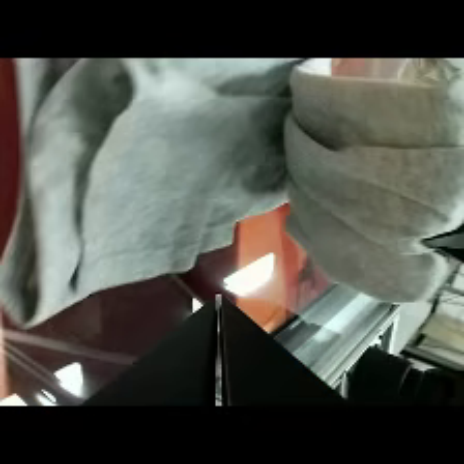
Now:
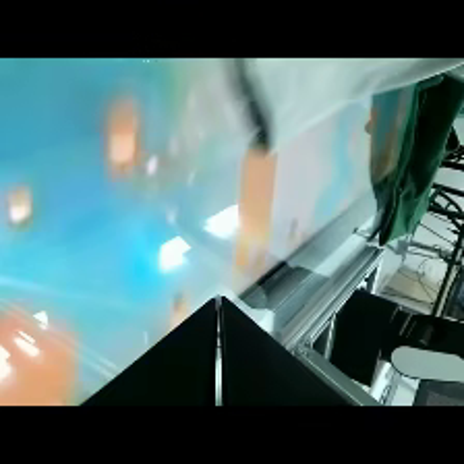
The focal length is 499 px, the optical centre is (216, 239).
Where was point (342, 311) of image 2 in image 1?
[354, 370]
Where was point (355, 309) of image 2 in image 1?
[367, 367]
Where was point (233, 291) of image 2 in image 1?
hidden
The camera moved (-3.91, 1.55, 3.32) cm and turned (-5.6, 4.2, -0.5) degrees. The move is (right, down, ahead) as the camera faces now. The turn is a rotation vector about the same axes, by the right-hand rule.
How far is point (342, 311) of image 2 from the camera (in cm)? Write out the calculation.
Match in image 1: (354, 370)
Lens distortion: small
With the camera's turn undone = (354, 370) rotated by (5.6, -4.2, 0.5) degrees = (312, 318)
Parallax in x = 312 - 342 = -30 px
Pixels from centre = 312 - 216 = 96 px
Depth = (focal length × move right - pixels from centre × move ahead) / parallax = (499 × (-3.91) - 96 × 3.32) / (-30) = (-1951.09 - 318.72) / (-30) = -2269.81 / (-30) = 75.7 cm
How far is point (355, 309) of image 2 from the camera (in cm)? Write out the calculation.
Match in image 1: (367, 367)
Lens distortion: small
With the camera's turn undone = (367, 367) rotated by (5.6, -4.2, 0.5) degrees = (324, 315)
Parallax in x = 324 - 355 = -31 px
Pixels from centre = 324 - 216 = 108 px
Depth = (focal length × move right - pixels from centre × move ahead) / parallax = (499 × (-3.91) - 108 × 3.32) / (-31) = (-1951.09 - 358.56) / (-31) = -2309.65 / (-31) = 74.5 cm
